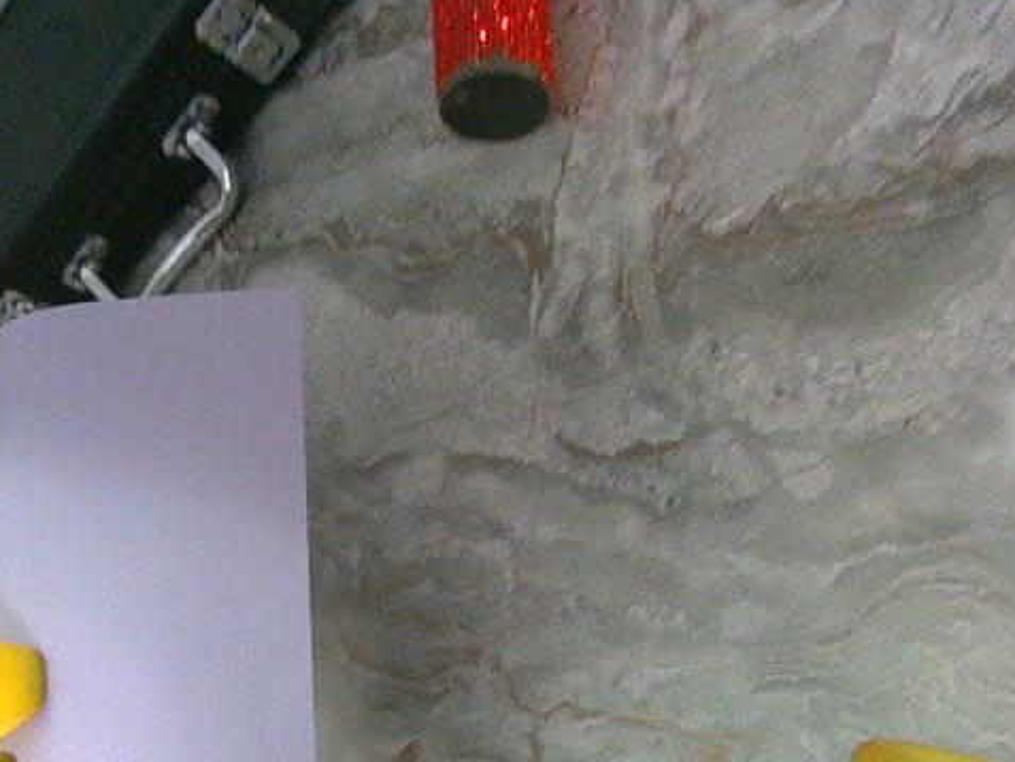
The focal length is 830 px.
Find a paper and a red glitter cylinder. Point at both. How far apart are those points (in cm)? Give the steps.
Paper: pixel (139, 552), depth ~ 20.5 cm
Red glitter cylinder: pixel (494, 15), depth ~ 26.1 cm
Offset in the image plane ~ 18.8 cm
Depth offset = 26.1 - 20.5 = 5.6 cm
Straight-line distance = sqrt(offset in the image plane**2 + depth offset**2) = sqrt(18.8**2 + 5.6**2) = 19.6 cm
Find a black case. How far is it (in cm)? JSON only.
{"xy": [111, 62], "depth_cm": 37.2}
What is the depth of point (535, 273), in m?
0.270
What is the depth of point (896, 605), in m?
0.181
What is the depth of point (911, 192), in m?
0.199
